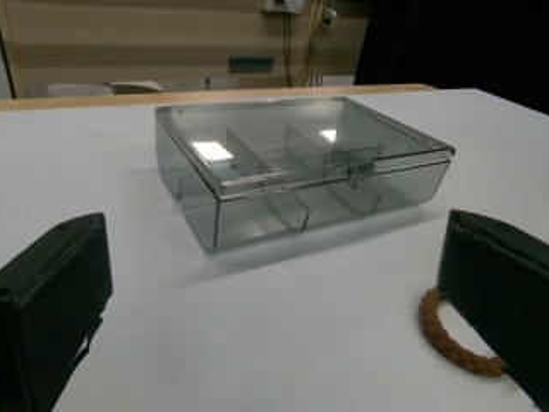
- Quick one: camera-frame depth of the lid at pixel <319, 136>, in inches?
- about 13.4in
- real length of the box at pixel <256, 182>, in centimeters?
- about 20.1cm
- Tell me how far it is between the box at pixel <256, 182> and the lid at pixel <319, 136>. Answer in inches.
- about 6.4in
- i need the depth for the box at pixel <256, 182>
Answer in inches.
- about 8.0in
